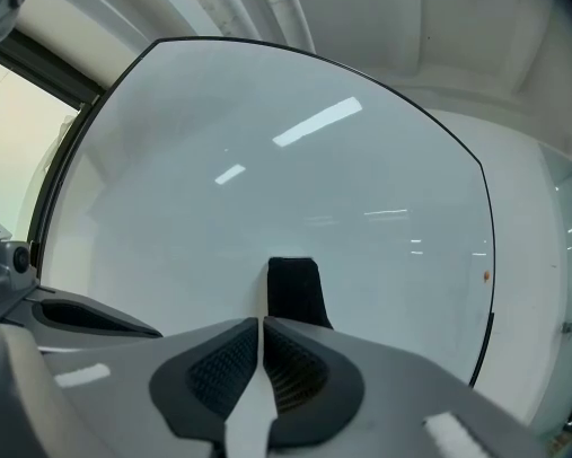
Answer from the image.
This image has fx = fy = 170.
farther target (the spot at pixel (410,196), the spot at pixel (143,192)): spot at pixel (410,196)
farther target (the spot at pixel (272,125), the spot at pixel (137,316)): spot at pixel (272,125)
viewer distance to the spot at pixel (393,209) (mm): 288
the spot at pixel (405,244) camera range (mm): 284
the spot at pixel (331,174) depth from viewpoint (mm): 262
